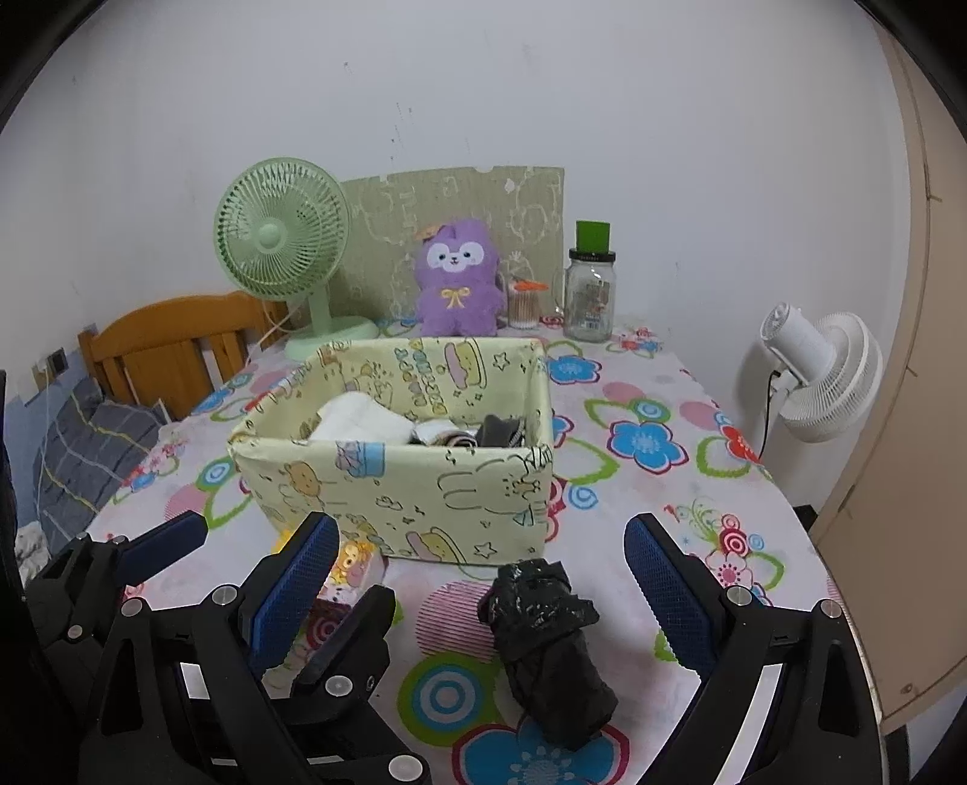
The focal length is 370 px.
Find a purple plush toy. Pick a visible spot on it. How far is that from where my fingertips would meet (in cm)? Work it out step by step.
Where the fingertips would meet: at (483, 516), depth ≈ 12.9 cm
Purple plush toy: at (454, 268), depth ≈ 53.7 cm
Forward = object depth − fingertip depth = 53.7 − 12.9 = 40.8 cm
Right of the fingertips ≈ -4.0 cm
Down from the fingertips ≈ -25.8 cm
Straight-line distance = √(forward² + right² + down²) = √(40.8² + (-4.0)² + (-25.8)²) = 48.4 cm
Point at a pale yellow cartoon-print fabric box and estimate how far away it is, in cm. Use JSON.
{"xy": [458, 505], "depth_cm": 19.1}
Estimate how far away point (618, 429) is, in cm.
35.0
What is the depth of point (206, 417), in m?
0.405
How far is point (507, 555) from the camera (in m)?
0.213
